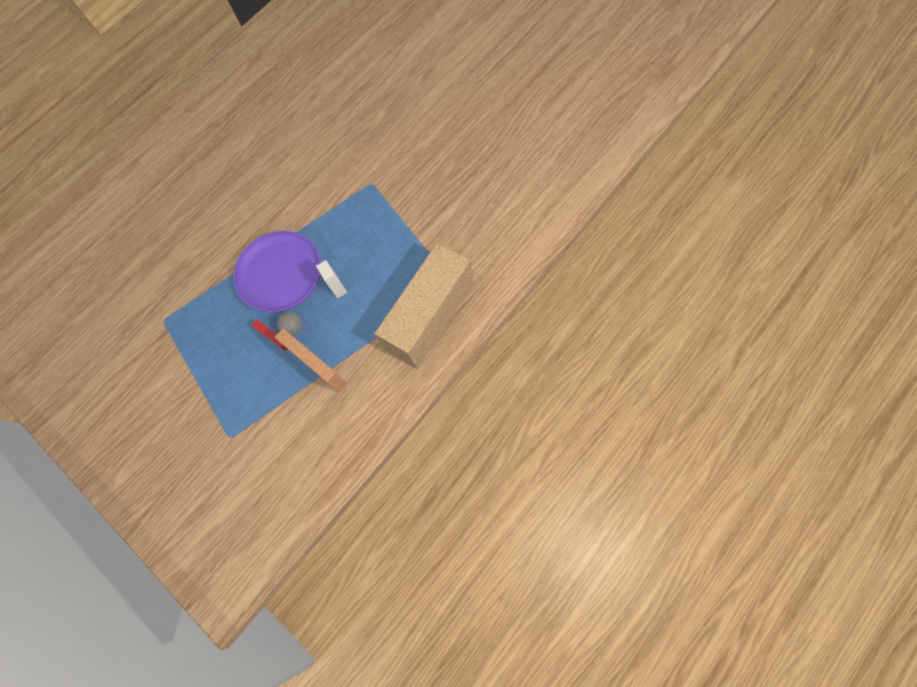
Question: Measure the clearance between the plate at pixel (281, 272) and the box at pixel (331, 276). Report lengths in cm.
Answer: 1.4

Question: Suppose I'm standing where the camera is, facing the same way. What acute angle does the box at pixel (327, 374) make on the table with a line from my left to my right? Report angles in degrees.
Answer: 40

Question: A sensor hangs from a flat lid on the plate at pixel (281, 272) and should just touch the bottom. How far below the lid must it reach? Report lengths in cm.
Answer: 1.3

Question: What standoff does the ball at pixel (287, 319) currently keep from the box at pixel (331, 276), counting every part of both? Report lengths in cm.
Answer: 6.2

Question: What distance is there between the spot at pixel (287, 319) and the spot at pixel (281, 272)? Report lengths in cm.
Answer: 10.6

